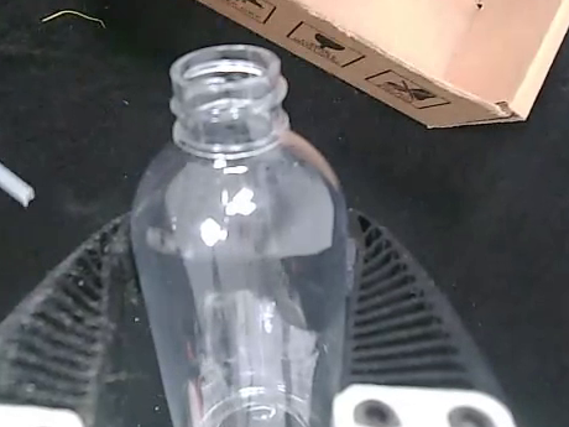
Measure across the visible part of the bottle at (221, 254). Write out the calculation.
Real size ≈ 4.4 cm
Endpoints: (134, 254), (346, 254)
Apparent size = 346 - 134 = 212 px
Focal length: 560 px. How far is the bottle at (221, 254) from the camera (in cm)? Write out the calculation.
Depth = focal length * real size / apparent size = 560 * 4.4 / 212 = 11.6 cm
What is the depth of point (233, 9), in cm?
20.0
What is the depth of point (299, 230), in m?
0.110
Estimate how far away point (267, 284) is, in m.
0.109
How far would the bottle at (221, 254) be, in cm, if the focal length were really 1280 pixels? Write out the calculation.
Depth = focal length * real size / apparent size = 1280 * 4.4 / 212 = 26.6 cm
